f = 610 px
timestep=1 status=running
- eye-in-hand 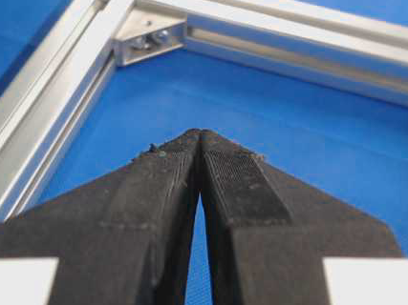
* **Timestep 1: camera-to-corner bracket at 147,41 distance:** 317 mm
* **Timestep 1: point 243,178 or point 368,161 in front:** point 243,178
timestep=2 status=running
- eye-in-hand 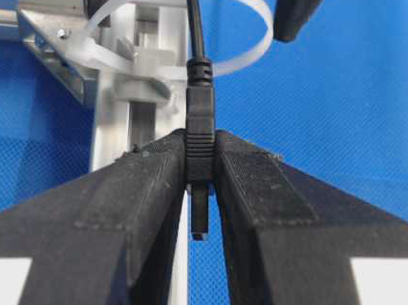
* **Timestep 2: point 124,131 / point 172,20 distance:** 47 mm
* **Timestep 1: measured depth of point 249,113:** 306 mm
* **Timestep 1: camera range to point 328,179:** 284 mm
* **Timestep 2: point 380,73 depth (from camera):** 251 mm
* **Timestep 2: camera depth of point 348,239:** 73 mm
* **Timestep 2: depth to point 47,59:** 213 mm
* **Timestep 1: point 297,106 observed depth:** 312 mm
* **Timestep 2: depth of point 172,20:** 207 mm
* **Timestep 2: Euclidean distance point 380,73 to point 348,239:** 192 mm
